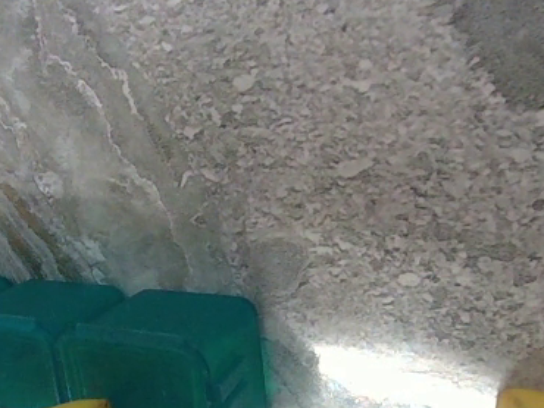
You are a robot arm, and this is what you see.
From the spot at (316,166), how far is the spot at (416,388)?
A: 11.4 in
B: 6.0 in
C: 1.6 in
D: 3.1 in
C: 1.6 in
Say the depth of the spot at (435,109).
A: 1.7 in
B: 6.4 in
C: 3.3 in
C: 3.3 in
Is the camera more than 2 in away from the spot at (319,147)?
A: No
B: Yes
B: Yes
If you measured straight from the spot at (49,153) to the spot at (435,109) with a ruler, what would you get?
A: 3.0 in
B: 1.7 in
A: 3.0 in
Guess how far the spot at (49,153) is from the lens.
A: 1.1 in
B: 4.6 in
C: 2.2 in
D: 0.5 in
B: 4.6 in
